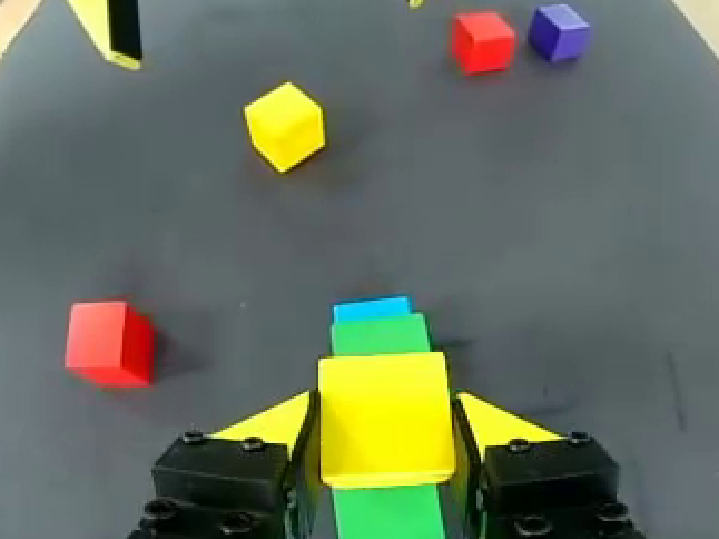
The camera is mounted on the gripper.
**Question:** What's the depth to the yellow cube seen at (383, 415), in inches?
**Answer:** roughly 4.3 in

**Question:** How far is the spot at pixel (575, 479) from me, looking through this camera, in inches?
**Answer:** roughly 2.7 in

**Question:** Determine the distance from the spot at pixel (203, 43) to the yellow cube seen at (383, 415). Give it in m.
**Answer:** roughly 0.307 m

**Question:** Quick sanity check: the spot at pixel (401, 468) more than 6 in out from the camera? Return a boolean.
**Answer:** false

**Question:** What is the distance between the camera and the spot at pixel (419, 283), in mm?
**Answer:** roughly 221 mm

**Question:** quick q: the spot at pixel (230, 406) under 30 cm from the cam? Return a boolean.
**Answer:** true

